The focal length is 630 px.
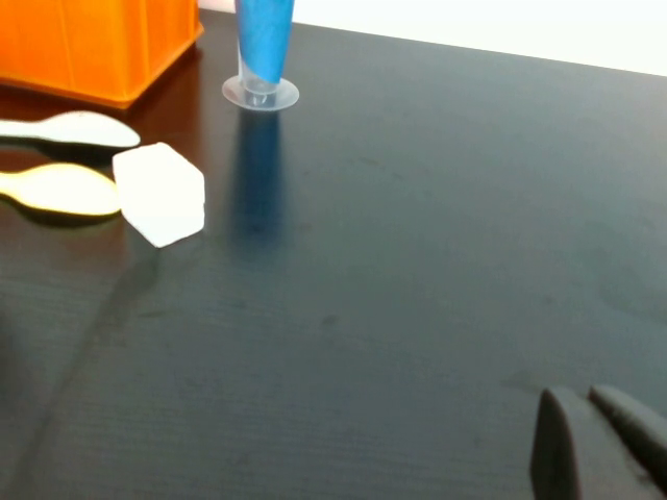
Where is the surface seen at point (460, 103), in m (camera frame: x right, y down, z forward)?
(0.105, -0.131, 0.519)

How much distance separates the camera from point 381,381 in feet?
0.953

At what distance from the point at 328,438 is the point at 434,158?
9.69 inches

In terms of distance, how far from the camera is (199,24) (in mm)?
539

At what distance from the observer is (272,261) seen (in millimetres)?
342

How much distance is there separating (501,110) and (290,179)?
0.213 m

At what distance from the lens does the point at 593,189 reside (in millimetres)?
445

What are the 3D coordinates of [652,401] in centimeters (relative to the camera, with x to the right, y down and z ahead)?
(15.3, 6.6, 30.3)

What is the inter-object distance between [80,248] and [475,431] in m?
0.216

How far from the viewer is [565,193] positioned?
0.436m

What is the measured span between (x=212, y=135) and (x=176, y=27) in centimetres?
12.2

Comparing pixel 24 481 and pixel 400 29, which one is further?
pixel 400 29

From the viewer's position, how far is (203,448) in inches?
9.97

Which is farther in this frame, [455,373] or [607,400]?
[455,373]

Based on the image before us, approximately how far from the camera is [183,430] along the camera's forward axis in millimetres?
258

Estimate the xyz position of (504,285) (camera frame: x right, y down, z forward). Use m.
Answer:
(0.096, 0.012, 0.353)

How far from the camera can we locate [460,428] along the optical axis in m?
0.277

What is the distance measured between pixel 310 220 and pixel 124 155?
0.362 ft

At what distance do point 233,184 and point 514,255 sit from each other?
0.574 feet

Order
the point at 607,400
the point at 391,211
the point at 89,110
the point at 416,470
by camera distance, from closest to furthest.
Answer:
the point at 607,400
the point at 416,470
the point at 391,211
the point at 89,110

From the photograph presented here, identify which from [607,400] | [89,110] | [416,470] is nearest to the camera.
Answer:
[607,400]

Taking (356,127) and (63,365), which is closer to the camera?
(63,365)

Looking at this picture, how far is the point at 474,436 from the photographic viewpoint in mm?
275
